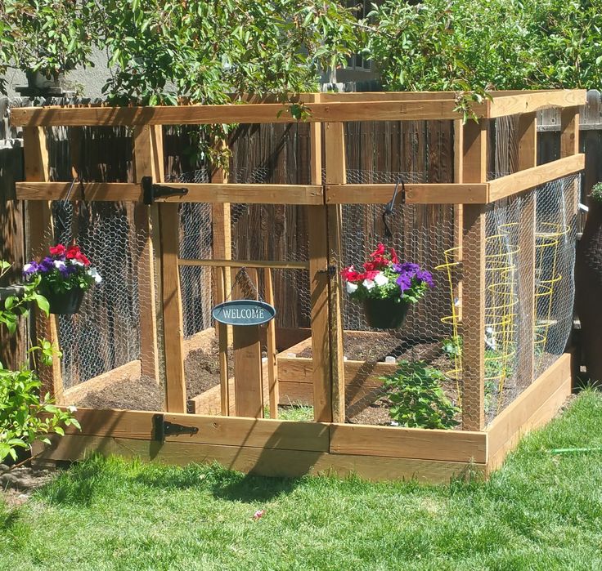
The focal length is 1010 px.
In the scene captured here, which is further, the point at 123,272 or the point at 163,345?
the point at 123,272

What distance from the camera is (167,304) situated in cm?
530

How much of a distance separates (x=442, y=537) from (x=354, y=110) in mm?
1988

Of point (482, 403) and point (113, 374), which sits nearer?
point (482, 403)

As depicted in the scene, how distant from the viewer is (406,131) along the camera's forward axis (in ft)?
23.8

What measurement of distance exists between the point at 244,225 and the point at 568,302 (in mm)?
2441

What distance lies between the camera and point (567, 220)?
261 inches

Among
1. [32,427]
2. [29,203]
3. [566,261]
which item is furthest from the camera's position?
[566,261]

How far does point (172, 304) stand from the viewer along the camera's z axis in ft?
17.4

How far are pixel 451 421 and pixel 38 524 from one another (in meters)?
2.07

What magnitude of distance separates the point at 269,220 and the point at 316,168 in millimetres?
1831

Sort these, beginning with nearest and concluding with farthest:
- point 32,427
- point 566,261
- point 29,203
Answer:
point 32,427, point 29,203, point 566,261

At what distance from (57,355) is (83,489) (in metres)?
0.78

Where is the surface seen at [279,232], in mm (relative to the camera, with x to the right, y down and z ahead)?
(-162, -398, 7586)

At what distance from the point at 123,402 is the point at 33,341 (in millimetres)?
613

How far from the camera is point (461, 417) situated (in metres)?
5.09

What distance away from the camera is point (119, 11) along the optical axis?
5.37 metres

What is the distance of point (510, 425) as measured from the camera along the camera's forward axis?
5.33 metres

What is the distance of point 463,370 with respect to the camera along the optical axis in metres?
4.83

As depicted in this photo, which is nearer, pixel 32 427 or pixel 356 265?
pixel 32 427

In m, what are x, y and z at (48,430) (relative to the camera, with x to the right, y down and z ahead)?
(-1.29, 0.75, 5.20)

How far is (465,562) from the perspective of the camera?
13.5 ft

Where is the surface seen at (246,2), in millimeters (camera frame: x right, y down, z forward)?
(-306, -1594, 5711)
